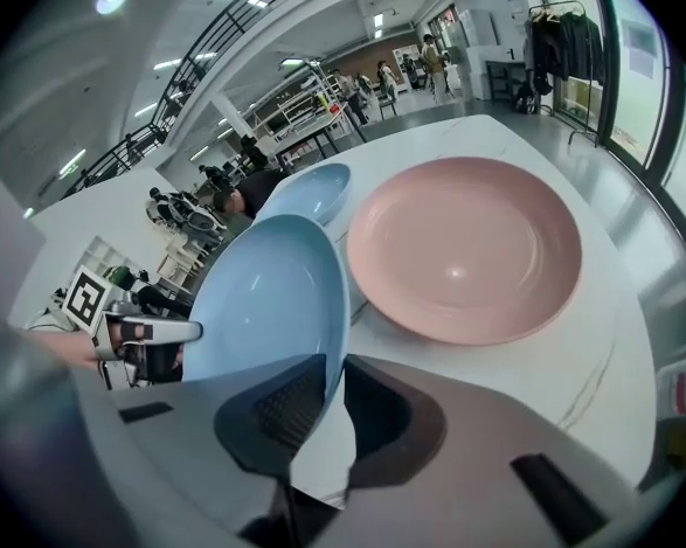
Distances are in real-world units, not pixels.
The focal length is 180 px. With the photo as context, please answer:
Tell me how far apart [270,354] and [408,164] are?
0.39m

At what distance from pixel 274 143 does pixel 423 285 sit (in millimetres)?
4361

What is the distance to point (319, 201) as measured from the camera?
1.212 ft

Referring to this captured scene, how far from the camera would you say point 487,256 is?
15.9cm

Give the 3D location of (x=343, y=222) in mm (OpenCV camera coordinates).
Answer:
(0, -88, 294)

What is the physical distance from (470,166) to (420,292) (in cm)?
19.7

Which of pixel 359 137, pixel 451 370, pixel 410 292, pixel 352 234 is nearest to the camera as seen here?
pixel 451 370

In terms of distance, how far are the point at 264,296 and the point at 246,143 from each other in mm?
4685

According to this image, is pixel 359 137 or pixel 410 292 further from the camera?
pixel 359 137

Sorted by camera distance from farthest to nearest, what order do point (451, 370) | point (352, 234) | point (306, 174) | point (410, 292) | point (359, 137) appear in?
point (359, 137), point (306, 174), point (352, 234), point (410, 292), point (451, 370)

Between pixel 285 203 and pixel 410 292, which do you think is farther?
pixel 285 203

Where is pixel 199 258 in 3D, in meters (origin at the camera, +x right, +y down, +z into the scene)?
(-2.938, -0.305, 3.001)

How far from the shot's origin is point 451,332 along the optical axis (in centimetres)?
12.7

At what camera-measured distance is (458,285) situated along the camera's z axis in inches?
6.24

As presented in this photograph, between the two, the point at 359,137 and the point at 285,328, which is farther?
the point at 359,137

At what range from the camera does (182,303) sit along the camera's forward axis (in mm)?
2257

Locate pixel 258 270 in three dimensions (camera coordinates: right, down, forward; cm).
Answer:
(-11.1, -0.5, 22.0)

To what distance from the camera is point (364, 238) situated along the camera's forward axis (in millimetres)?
214

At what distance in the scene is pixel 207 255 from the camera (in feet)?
10.08

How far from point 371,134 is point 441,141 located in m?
3.22

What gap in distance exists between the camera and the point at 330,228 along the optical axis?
301mm

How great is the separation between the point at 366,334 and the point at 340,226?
18.5 cm

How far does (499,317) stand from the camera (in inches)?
4.76
